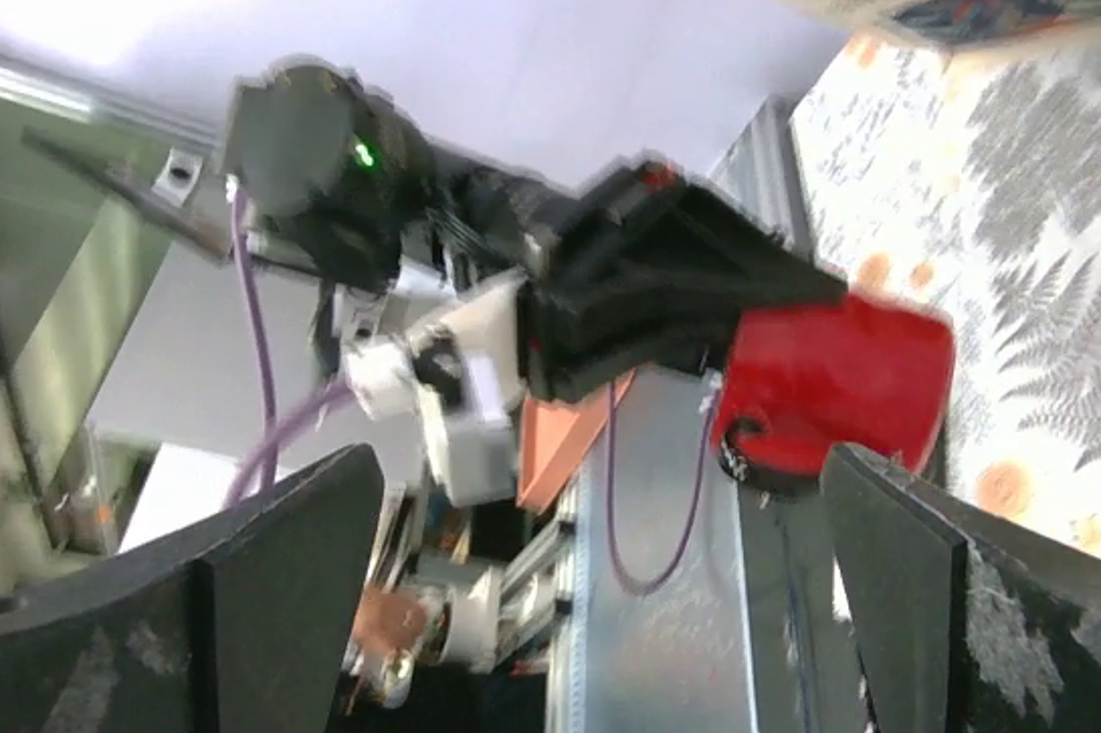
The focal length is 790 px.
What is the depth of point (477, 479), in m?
0.275
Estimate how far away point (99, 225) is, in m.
3.111
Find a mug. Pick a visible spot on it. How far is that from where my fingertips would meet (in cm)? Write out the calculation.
Where the fingertips would meet: at (596, 463), depth ≈ 14.9 cm
Mug: at (841, 382), depth ≈ 31.7 cm
Ahead = object depth - fingertip depth = 31.7 - 14.9 = 16.8 cm
Right of the fingertips ≈ 9.6 cm
Down from the fingertips ≈ -1.0 cm
Total distance = sqrt(ahead^2 + right^2 + down^2) = sqrt(16.8^2 + 9.6^2 + (-1.0)^2) = 19.4 cm
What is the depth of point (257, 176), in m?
0.284
